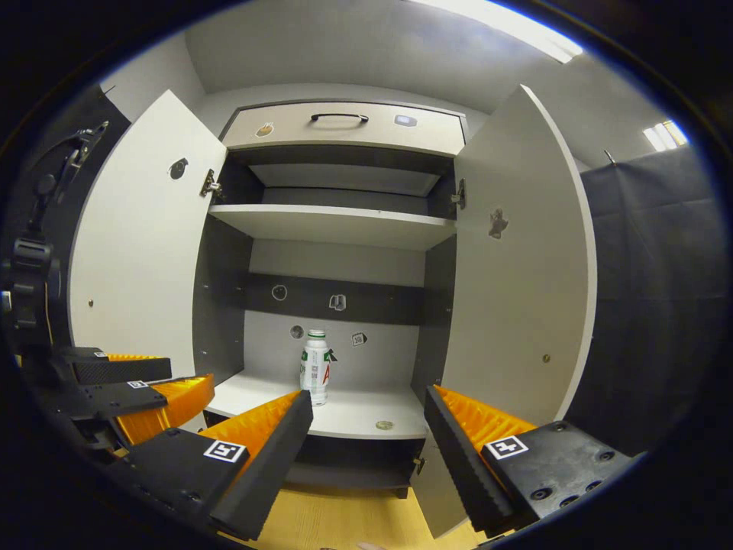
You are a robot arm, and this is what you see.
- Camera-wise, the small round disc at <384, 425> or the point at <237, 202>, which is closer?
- the small round disc at <384, 425>
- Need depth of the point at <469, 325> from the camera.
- 32.8 centimeters
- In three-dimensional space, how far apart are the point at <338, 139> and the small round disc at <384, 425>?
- 63.8 centimeters
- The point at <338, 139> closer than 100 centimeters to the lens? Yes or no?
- yes
